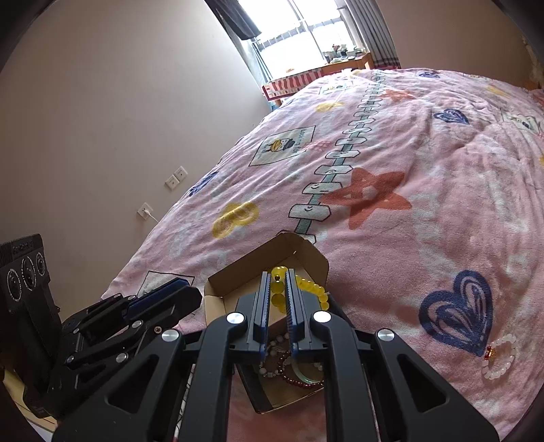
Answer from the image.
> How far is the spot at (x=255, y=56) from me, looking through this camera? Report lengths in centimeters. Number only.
219.2
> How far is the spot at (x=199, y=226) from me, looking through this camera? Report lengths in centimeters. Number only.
51.3
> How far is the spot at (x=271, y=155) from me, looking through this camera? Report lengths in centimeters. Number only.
60.5
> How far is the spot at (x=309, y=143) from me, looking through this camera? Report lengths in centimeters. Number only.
56.5
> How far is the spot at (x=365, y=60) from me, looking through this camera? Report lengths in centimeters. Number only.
134.3
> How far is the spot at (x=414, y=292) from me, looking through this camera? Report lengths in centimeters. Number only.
21.5
